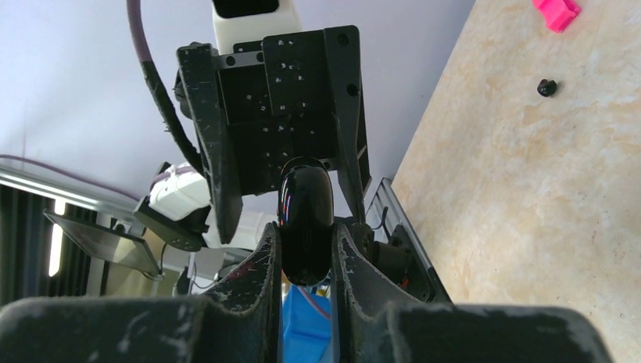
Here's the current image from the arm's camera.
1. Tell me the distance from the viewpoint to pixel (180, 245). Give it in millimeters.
About 532 mm.
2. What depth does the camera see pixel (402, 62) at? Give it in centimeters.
About 73.1 cm.
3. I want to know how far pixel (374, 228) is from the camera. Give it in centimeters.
About 79.1 cm.
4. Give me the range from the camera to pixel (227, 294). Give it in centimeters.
About 7.4 cm.
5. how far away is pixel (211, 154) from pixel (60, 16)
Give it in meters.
About 0.747 m.
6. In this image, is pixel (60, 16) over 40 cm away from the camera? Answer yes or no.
Yes.
